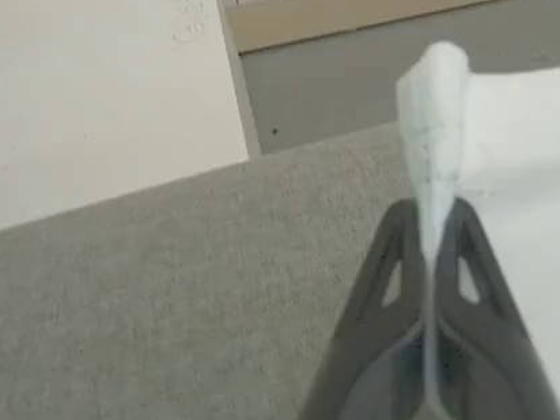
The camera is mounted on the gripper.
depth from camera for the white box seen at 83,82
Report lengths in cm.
Its depth is about 56.5 cm.
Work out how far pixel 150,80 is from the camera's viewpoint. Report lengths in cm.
Looks like 55.3 cm.
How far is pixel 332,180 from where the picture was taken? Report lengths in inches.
7.9 in from the camera.
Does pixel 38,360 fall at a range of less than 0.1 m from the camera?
No.
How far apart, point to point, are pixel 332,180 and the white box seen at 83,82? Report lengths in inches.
Looks like 16.2 in.
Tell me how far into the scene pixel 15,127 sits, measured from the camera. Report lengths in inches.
Approximately 21.6 in.
